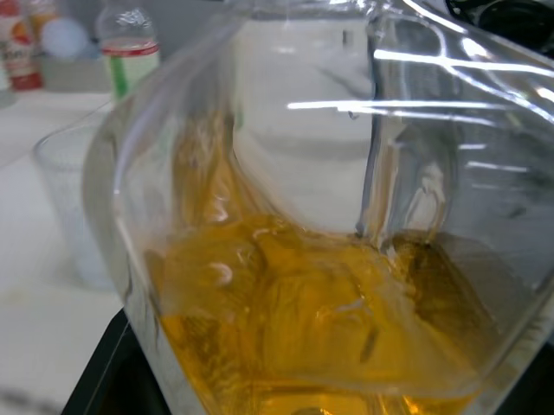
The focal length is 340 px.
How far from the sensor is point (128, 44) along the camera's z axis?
36.7 cm

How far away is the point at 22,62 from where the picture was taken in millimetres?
515

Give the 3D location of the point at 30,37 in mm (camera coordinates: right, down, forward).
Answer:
(-379, -261, 519)

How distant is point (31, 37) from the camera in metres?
0.519

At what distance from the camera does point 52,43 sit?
50.3 cm

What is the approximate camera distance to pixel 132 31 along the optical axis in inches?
14.26

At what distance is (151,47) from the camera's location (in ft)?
1.242

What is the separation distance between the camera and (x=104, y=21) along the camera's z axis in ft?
1.198

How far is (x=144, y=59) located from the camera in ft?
1.243

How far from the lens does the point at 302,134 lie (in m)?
0.159
